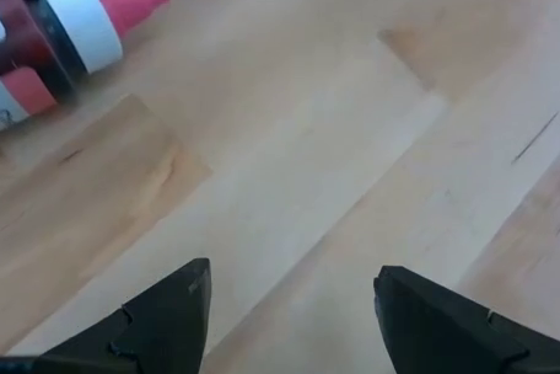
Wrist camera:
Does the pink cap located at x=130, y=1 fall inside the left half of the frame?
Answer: Yes
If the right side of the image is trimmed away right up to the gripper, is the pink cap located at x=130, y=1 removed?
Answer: No
